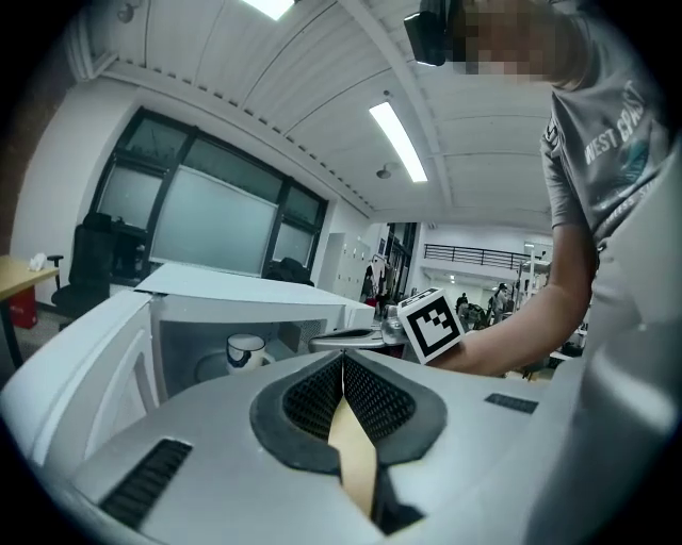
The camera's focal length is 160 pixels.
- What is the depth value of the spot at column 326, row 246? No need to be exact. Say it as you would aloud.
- ten feet
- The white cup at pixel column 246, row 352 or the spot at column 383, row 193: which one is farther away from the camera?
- the spot at column 383, row 193
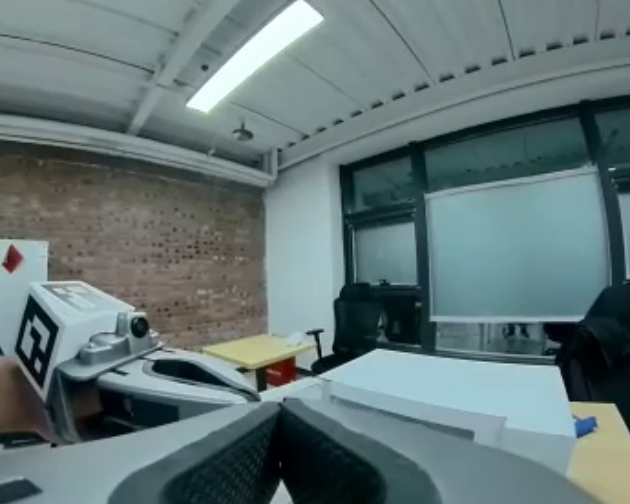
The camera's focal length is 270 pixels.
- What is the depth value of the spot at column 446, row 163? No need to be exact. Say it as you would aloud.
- nine feet
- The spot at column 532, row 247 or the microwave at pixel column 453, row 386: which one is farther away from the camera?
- the spot at column 532, row 247
